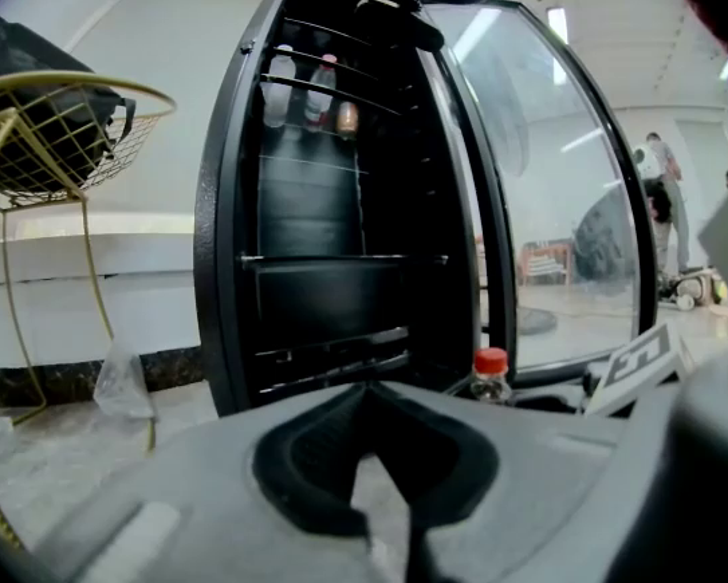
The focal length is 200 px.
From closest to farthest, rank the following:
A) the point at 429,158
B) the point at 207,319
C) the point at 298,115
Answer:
the point at 207,319
the point at 429,158
the point at 298,115

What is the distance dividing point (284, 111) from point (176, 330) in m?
0.635

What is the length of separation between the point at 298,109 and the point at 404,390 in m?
0.614

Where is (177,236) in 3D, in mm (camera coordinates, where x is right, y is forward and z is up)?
(-492, 408, 142)

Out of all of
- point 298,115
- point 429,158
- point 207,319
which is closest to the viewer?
point 207,319

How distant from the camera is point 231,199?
0.145 m

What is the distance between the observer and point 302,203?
471 mm

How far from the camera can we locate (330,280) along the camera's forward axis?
1.227 feet

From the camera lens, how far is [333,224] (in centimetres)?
51.1

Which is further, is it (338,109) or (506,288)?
(338,109)

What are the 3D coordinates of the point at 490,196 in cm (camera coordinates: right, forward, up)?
(17.8, 24.3, 13.2)

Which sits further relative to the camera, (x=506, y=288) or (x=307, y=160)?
(x=307, y=160)

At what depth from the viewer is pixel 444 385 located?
29.4 cm

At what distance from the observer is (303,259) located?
0.724 feet

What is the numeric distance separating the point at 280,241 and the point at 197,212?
1.070ft

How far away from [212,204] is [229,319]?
10.0 cm

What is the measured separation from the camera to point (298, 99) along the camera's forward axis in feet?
1.181

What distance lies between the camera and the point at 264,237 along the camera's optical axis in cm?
43.0

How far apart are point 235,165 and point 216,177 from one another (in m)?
0.020

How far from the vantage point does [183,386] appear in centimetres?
41.7

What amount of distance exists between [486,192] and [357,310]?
0.300m

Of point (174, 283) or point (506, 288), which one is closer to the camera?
point (506, 288)

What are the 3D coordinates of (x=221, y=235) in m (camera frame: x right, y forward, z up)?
(-0.119, 0.144, 0.047)
